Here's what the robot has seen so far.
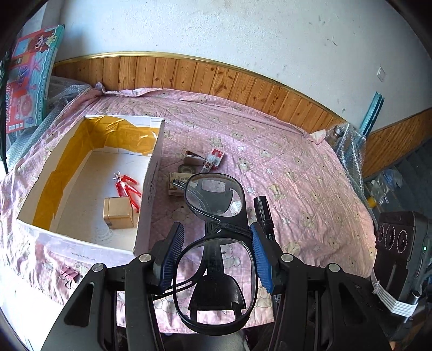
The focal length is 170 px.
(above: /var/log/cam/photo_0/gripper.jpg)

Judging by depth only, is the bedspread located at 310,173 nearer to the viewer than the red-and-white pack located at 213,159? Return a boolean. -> false
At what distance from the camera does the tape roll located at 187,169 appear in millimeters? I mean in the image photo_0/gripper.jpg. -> It's about 431mm away.
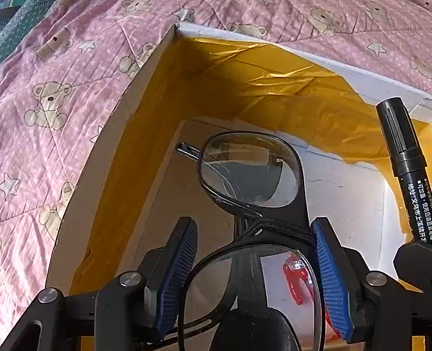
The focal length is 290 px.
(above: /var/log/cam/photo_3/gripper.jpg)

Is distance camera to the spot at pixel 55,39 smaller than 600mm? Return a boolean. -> true
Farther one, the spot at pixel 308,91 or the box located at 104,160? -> Farther: the spot at pixel 308,91
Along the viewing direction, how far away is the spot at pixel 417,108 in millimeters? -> Around 173mm.
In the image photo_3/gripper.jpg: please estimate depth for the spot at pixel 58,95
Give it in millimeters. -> It's 285mm away.
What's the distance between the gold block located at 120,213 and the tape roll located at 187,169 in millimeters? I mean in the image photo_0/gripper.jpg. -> roughly 220mm
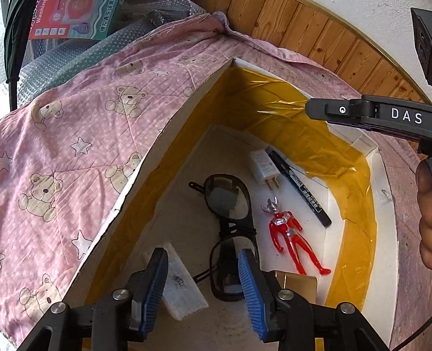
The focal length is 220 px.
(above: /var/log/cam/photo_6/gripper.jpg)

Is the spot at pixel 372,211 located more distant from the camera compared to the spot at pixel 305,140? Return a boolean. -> false
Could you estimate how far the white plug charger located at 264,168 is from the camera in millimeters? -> It's 279mm away.
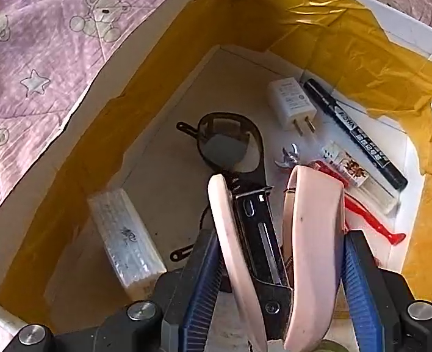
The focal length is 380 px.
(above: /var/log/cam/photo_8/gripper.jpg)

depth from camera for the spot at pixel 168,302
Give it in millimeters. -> Depth: 89mm.
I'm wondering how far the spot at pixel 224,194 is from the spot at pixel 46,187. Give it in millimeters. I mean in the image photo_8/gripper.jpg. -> I'd say 113mm.
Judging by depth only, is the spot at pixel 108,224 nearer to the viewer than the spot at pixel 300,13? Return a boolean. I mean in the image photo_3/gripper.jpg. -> true
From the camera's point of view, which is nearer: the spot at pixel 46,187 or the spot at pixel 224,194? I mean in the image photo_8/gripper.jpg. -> The spot at pixel 224,194.
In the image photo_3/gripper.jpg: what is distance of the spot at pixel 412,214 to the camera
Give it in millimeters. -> Roughly 102mm.
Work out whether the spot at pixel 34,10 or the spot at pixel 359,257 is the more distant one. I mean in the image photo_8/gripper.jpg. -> That would be the spot at pixel 34,10.
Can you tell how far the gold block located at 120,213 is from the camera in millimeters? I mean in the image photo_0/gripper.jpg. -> Estimated at 254mm.
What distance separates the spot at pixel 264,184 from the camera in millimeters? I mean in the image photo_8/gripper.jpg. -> 279mm from the camera.
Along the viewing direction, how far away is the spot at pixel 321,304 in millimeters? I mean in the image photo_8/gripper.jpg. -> Looks like 103mm.
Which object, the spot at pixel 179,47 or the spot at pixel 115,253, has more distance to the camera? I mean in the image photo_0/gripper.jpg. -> The more distant is the spot at pixel 179,47.
